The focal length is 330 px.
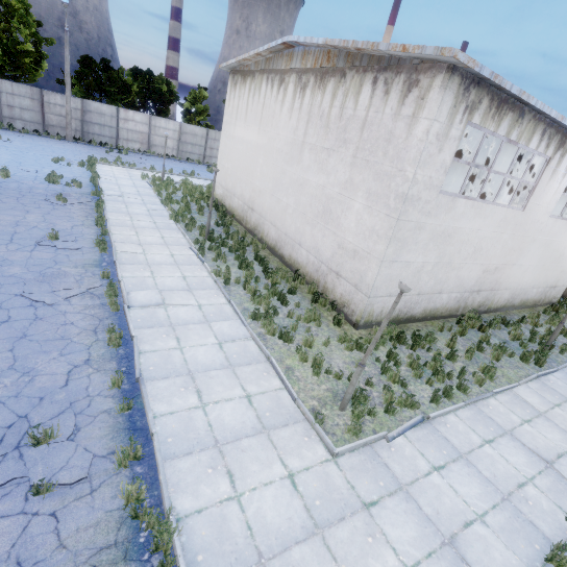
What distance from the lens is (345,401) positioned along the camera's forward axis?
300 inches

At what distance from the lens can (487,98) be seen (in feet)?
30.0

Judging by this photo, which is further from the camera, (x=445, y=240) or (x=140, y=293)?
(x=445, y=240)

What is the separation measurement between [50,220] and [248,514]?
45.6 feet

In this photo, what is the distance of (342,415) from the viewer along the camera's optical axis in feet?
25.0

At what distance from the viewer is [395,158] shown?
32.0 feet

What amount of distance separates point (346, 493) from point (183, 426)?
324 centimetres

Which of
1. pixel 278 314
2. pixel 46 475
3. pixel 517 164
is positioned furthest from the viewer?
pixel 517 164

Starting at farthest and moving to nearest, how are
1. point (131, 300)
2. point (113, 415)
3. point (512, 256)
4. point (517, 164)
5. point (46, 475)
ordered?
point (517, 164) → point (512, 256) → point (131, 300) → point (113, 415) → point (46, 475)

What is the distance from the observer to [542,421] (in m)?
9.00

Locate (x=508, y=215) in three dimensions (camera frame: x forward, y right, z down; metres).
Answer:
(12.49, 8.70, -2.65)

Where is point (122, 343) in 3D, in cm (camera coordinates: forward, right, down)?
(824, -386, 144)

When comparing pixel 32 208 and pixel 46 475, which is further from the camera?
pixel 32 208

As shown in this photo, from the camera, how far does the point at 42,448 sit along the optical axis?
5.58 meters

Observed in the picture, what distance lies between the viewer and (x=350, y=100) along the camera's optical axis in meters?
11.4

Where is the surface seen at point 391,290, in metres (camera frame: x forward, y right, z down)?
(11.22, 3.70, 0.22)

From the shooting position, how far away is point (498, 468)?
7.17 m

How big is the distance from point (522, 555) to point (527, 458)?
2711 mm

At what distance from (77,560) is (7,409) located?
3.08 metres

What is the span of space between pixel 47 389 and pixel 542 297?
2232 centimetres

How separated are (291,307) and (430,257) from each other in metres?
5.19

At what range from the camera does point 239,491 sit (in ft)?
18.3

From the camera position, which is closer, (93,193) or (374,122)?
(374,122)
